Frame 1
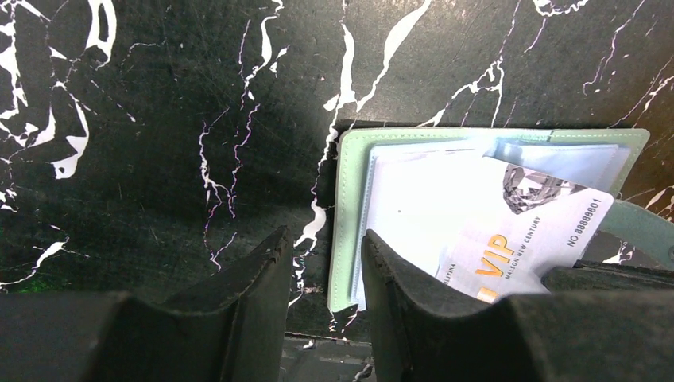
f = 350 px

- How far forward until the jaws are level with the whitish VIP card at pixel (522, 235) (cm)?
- ~0.6cm
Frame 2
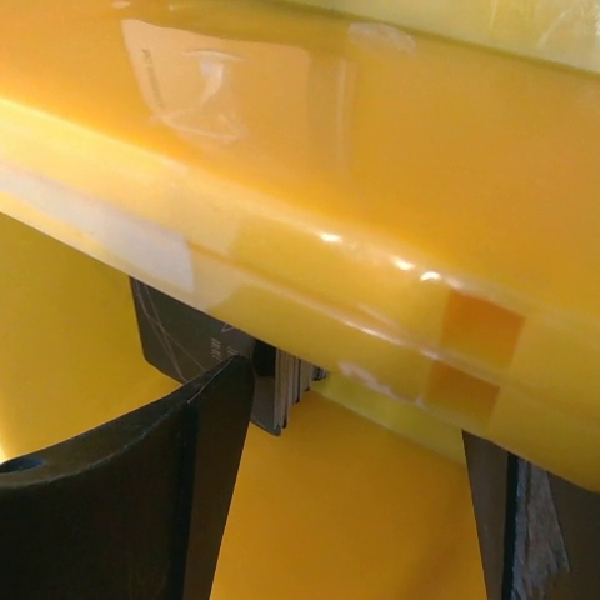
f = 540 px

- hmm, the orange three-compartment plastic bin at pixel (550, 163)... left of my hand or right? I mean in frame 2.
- Right
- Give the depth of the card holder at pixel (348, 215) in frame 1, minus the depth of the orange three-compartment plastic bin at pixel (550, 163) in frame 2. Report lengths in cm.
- 9.3cm
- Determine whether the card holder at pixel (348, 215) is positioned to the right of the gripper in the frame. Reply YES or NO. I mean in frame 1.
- YES
